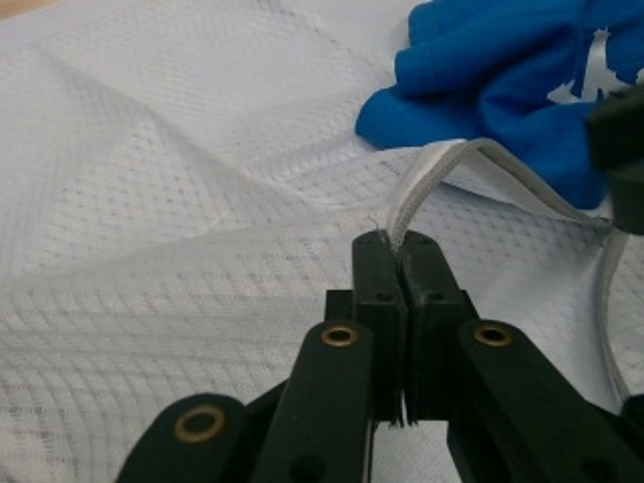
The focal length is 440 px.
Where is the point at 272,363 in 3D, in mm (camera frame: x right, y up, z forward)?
(-17, -44, 158)

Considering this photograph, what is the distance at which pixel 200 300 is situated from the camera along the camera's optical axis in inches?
6.66

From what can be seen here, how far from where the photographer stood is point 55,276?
6.85 inches

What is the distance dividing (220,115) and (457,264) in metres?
0.148

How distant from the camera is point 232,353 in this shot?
0.161 metres

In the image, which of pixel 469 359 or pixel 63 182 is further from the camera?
pixel 63 182

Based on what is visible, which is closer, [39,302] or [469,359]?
[469,359]

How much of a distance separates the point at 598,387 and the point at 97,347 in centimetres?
17.9

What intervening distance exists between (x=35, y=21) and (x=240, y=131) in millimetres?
183

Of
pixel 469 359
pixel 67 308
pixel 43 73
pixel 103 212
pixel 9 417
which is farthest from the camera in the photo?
pixel 43 73

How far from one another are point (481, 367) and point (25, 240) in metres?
0.193

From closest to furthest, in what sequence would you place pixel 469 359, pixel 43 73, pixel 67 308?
pixel 469 359, pixel 67 308, pixel 43 73

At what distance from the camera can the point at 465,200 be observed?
205 millimetres

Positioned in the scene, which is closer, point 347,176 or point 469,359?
point 469,359

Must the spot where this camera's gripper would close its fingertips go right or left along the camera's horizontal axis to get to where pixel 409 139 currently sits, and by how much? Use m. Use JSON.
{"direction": "right", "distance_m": 0.028}

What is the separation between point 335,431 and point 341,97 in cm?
22.4

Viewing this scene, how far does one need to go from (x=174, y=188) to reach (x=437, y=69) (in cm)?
14.0

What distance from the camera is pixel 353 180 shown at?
0.690 ft

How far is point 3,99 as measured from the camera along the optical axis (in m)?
0.249

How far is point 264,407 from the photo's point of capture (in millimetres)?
67

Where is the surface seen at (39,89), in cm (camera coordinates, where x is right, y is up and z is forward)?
(-15.9, 8.6, 25.4)

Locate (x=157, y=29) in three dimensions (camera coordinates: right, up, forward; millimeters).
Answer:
(-107, 139, 290)

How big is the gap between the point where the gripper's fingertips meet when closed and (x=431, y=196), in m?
0.104

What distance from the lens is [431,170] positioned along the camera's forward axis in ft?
0.374

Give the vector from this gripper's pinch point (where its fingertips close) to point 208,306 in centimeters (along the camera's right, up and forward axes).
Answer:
(-5.9, -1.7, 5.6)

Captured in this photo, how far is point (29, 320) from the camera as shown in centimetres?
16.1

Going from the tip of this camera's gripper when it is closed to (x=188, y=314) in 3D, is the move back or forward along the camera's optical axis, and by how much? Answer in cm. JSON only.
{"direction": "forward", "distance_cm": 5.4}
